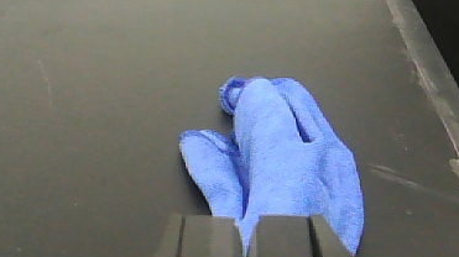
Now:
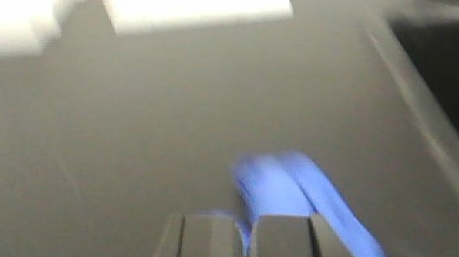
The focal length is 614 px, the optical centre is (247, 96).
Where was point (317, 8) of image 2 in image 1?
out of view
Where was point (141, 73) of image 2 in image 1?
out of view
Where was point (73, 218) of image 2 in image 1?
[42, 110]
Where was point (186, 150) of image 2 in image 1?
[165, 54]
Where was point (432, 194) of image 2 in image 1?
[415, 120]
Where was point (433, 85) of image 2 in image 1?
[422, 19]
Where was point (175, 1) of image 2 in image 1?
out of view
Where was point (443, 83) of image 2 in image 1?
[432, 17]
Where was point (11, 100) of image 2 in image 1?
out of view
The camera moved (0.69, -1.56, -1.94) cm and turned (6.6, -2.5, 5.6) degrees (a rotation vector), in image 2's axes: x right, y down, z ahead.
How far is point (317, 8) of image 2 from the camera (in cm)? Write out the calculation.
Match in image 1: out of view, so can't triangulate
Estimated depth: about 73.6 cm
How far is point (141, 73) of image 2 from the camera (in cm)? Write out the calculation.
Match in image 1: out of view, so can't triangulate
Estimated depth: about 61.2 cm
